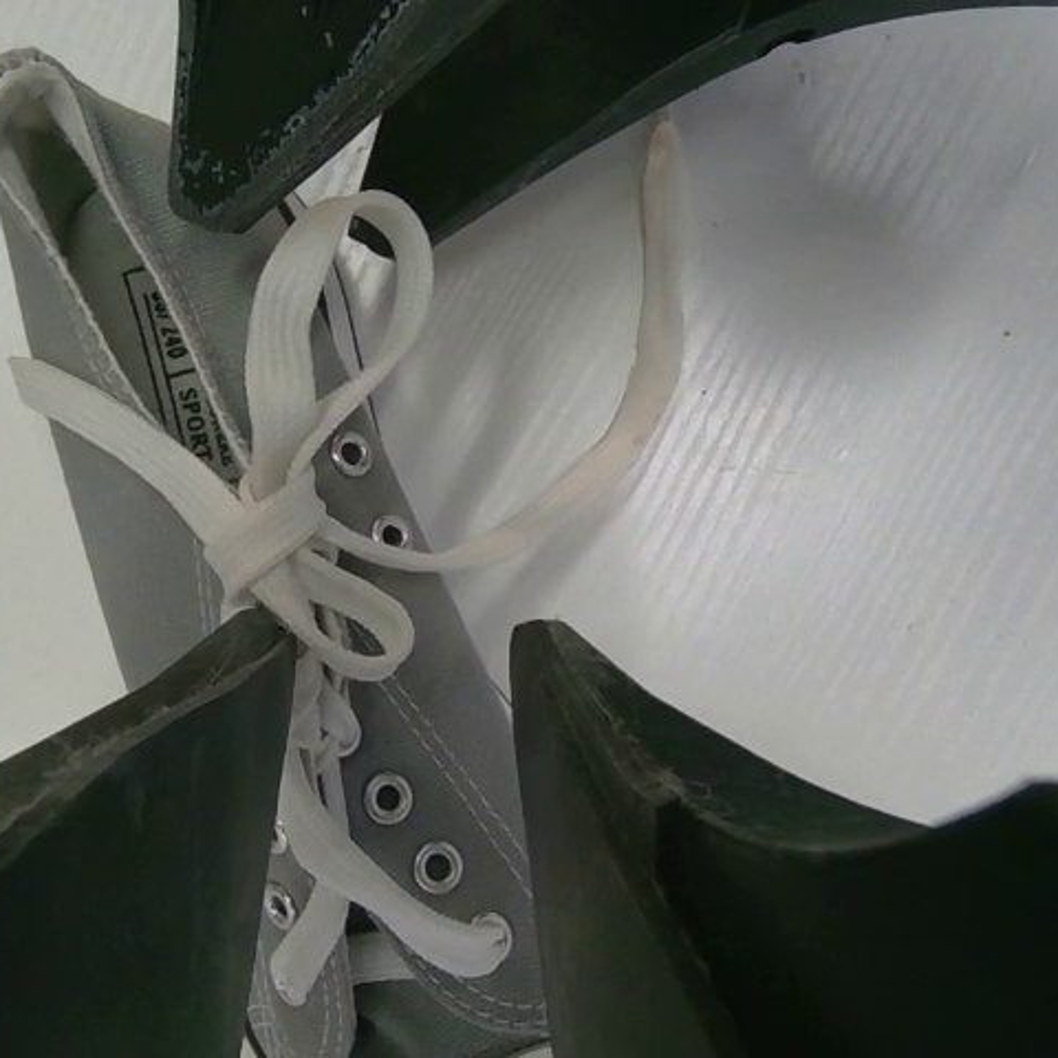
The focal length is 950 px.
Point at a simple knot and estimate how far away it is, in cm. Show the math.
Position in the image: (276, 523)
Endpoints: (217, 570), (312, 475)
Size in pixels = √((312 - 217)² + (570 - 475)²) = 134 px
Actual size ≈ 2.1 cm
Depth = focal length × actual size / size in pixels = 950 × 2.1 / 134 = 14.9 cm
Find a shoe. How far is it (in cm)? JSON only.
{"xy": [199, 384], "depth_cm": 16.6}
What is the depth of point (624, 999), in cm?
7.3
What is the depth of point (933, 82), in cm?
20.0
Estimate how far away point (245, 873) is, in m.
0.119
